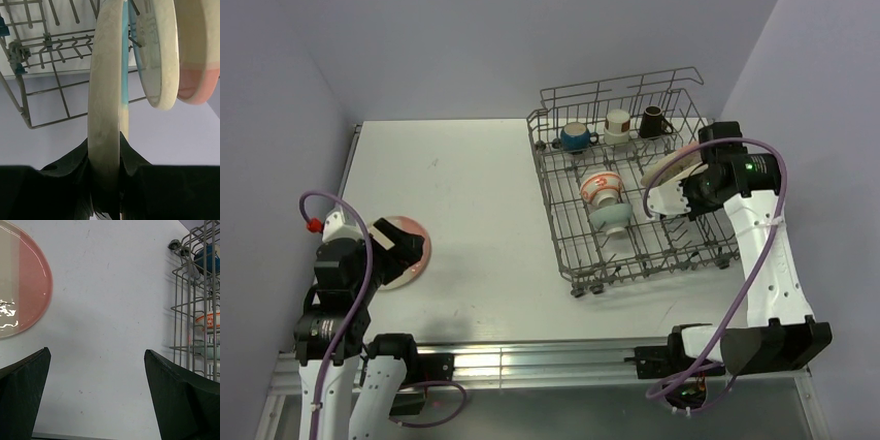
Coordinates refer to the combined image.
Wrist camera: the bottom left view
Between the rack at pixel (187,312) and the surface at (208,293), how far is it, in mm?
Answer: 118 millimetres.
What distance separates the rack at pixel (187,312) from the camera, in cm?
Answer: 58.9 centimetres.
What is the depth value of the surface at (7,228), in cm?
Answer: 31.0 centimetres.
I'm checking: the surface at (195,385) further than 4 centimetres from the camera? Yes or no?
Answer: Yes.
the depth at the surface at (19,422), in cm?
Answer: 9.5 centimetres.
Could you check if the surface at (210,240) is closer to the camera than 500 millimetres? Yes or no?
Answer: No.
